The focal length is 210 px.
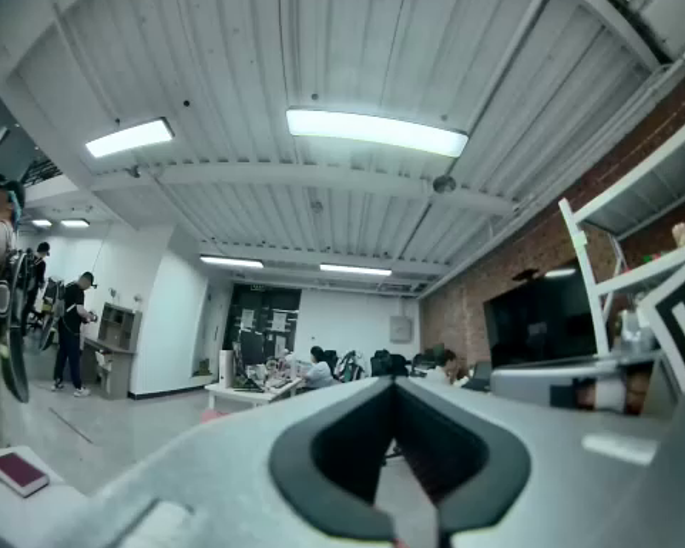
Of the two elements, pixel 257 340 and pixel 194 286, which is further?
pixel 194 286

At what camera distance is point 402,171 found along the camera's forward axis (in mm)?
2043

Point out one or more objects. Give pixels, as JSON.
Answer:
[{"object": "maroon book", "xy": [19, 470]}]

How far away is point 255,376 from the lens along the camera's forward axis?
198.6 cm

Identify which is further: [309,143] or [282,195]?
[282,195]

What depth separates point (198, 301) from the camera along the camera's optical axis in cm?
387.0

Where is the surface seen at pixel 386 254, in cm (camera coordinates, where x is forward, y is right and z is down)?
(384.5, 80.0, -36.8)

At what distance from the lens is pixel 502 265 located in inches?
88.52

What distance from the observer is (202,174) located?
207.4cm

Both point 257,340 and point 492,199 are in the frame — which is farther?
point 257,340

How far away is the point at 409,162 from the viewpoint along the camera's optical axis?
1.918 meters

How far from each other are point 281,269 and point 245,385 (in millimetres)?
2734

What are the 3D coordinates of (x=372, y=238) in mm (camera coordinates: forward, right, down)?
(3367, 468, -571)

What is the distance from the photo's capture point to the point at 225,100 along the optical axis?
4.740 feet

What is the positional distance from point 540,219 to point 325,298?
155.85 inches

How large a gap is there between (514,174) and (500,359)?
198.9 cm

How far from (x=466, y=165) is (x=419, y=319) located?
3369 millimetres

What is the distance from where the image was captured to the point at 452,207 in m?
2.399
